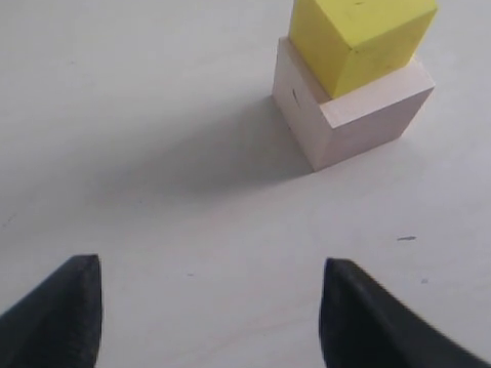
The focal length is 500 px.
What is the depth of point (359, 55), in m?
0.298
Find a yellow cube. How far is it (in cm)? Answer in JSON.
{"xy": [362, 17], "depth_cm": 29.2}
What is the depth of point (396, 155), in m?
0.405
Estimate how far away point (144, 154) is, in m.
0.414
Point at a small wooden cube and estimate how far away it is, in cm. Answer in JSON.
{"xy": [334, 130], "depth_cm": 33.6}
